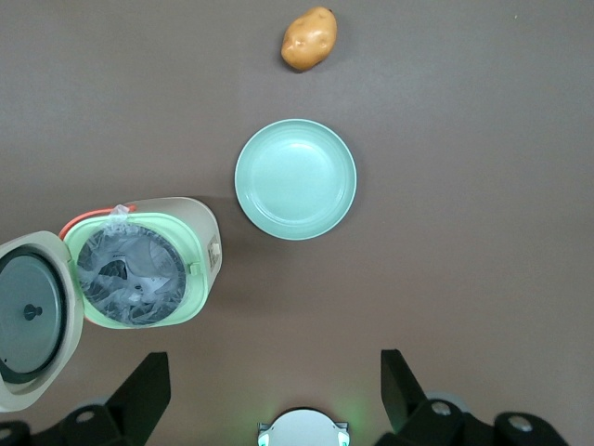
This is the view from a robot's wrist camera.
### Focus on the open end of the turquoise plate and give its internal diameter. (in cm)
18.5

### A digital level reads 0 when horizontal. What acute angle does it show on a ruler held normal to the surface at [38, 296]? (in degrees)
2

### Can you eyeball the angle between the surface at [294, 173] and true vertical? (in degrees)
89

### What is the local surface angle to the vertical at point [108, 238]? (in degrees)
83

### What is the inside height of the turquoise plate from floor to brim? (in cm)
1.6

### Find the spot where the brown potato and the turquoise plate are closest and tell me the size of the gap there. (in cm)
7.3

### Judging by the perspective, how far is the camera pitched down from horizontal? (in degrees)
75

